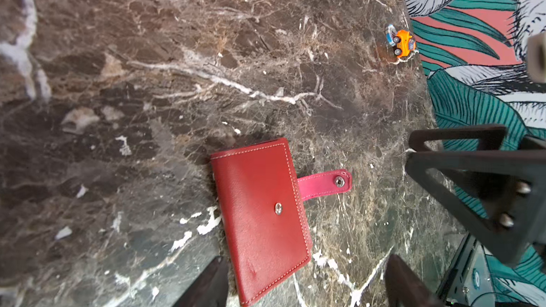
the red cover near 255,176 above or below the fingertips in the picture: Above.
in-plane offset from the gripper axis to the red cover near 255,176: 4 cm to the left and 3 cm down.
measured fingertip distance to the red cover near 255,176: 11 cm.
